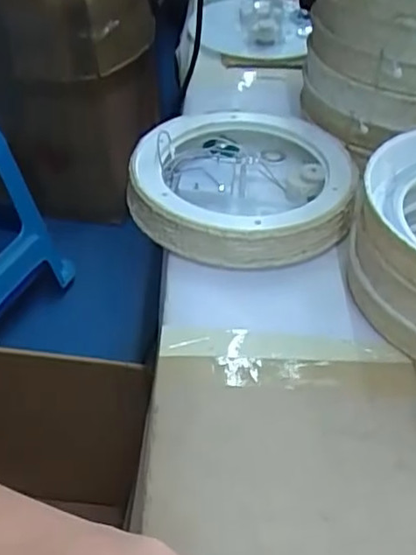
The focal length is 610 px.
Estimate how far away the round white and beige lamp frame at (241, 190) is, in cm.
56.6
